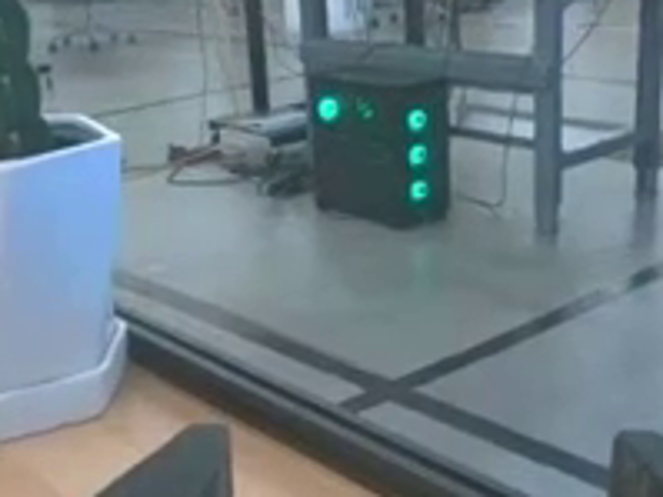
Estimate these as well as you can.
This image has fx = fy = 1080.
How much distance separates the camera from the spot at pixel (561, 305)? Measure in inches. About 100.4 in.
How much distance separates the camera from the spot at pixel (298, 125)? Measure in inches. About 141.7 in.
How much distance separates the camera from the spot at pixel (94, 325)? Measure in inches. About 22.0 in.
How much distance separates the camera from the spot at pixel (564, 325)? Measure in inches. About 96.0 in.
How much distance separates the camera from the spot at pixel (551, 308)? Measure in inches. About 99.6 in.
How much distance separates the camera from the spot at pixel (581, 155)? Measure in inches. About 137.9 in.
